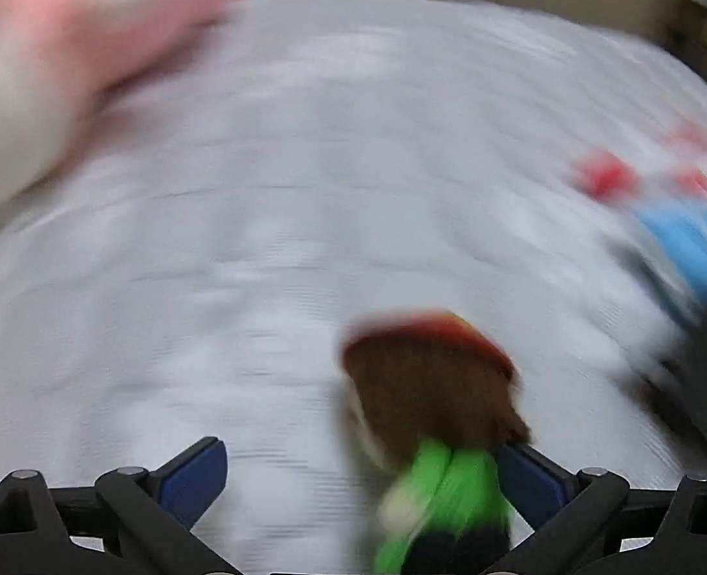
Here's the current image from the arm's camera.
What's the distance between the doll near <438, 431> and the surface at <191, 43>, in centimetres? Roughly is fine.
around 50 centimetres
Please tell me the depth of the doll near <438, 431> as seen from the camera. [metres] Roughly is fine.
around 0.13 metres
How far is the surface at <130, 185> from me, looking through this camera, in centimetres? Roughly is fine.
around 31 centimetres
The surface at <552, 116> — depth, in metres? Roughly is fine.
around 0.40 metres
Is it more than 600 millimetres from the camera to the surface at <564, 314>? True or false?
false
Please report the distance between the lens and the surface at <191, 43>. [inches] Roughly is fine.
around 18 inches
